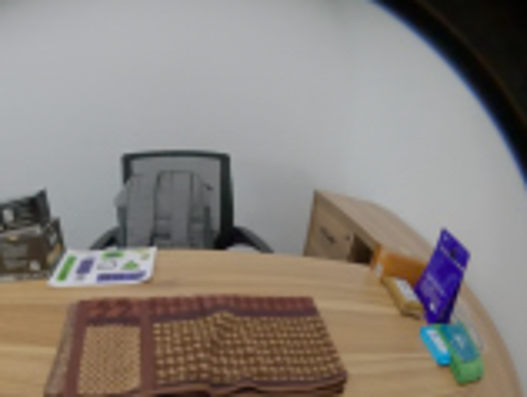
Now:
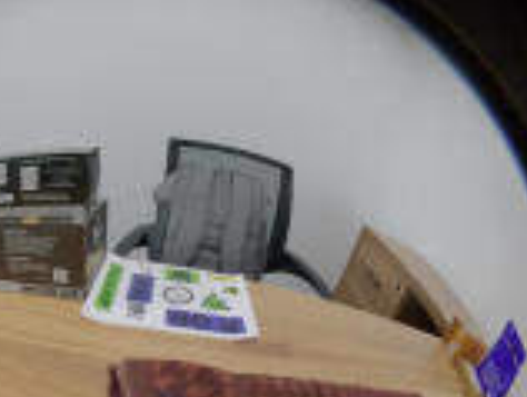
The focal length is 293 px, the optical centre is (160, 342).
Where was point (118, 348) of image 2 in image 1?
[68, 298]
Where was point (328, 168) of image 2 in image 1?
[280, 146]
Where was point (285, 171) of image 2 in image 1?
[223, 160]
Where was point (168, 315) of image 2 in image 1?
[98, 277]
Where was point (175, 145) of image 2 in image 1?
[127, 159]
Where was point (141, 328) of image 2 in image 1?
[82, 286]
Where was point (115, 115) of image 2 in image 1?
[83, 139]
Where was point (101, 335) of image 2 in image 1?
[58, 293]
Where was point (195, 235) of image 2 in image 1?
[147, 227]
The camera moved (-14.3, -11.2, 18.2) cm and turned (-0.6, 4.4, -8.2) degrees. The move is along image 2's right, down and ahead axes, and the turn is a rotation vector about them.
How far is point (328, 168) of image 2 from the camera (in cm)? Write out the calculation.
In image 1: (280, 146)
Lens distortion: too large to triangulate
Estimated depth ≈ 112.0 cm
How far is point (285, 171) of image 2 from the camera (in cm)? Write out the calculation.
In image 1: (223, 160)
Lens distortion: too large to triangulate
Estimated depth ≈ 76.1 cm
